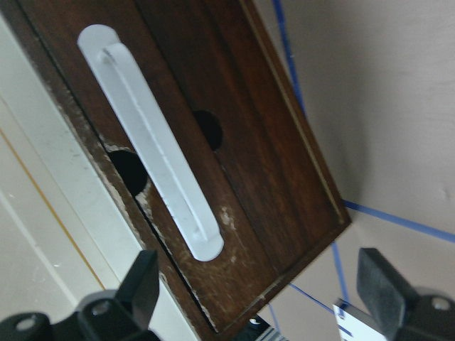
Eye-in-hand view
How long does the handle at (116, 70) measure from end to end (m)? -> around 0.207 metres
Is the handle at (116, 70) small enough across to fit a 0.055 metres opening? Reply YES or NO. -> YES
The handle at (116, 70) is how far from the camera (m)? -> around 0.231 metres
